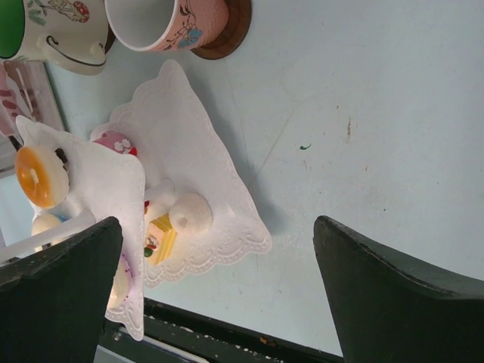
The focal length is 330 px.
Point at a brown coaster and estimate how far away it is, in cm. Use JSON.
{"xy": [220, 48], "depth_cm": 34.9}
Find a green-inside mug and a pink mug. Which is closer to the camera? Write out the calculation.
Green-inside mug: at (53, 30), depth: about 35.4 cm
Pink mug: at (180, 24), depth: about 26.2 cm
Comparison: 26.2 < 35.4
Closer to the camera: pink mug
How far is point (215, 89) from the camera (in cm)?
37.3
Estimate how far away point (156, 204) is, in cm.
45.6
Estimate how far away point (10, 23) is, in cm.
39.2
